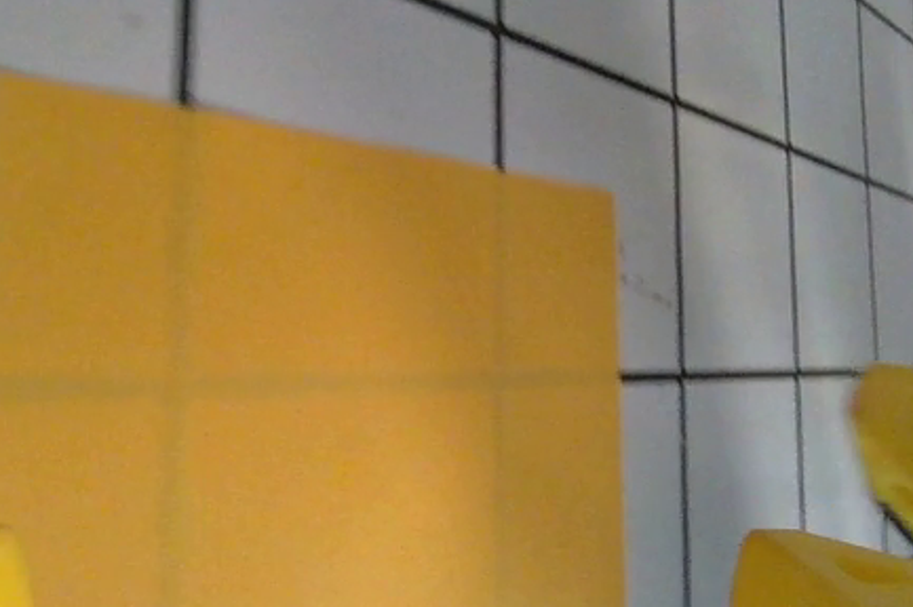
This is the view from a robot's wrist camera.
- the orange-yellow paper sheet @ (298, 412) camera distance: 0.18 m
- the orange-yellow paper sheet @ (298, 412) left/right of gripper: Left
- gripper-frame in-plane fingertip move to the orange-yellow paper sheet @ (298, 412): 0.02 m left / 0.04 m down
